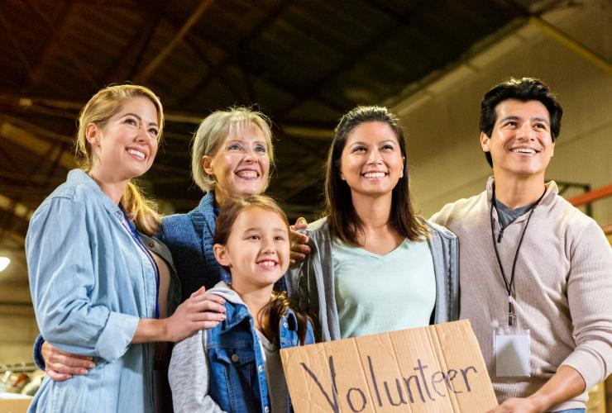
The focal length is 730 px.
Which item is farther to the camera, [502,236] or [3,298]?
[3,298]

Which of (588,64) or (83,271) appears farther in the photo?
(588,64)

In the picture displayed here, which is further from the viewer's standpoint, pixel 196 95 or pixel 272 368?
pixel 196 95

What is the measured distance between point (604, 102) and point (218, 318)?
595cm

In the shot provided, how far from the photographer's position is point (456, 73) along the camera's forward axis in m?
8.44

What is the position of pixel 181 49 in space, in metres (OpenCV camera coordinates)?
(-1.53, -1.93, 9.03)

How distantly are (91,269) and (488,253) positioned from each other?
1.10 meters

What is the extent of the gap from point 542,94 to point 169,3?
269 inches

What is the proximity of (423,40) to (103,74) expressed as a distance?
4.28 meters

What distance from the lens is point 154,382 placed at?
1.87m

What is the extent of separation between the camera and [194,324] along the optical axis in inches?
67.1

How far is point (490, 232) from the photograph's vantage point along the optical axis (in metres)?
2.14

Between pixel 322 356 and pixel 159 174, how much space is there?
35.0 ft

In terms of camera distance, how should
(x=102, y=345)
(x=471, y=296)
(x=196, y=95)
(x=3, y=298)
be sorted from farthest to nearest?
(x=3, y=298) → (x=196, y=95) → (x=471, y=296) → (x=102, y=345)

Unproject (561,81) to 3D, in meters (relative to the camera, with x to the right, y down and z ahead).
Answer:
(2.49, -1.22, 7.16)

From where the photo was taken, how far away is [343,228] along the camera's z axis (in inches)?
86.4

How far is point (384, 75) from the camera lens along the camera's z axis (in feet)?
28.3

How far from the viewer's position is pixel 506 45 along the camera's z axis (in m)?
7.63

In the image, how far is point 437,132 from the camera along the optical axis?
9062mm

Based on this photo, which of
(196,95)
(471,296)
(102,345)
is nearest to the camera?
(102,345)

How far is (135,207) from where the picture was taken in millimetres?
2064

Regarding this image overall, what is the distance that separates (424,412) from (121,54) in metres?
8.42

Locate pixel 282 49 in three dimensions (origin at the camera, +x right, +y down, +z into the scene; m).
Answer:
(-0.27, -1.81, 8.49)
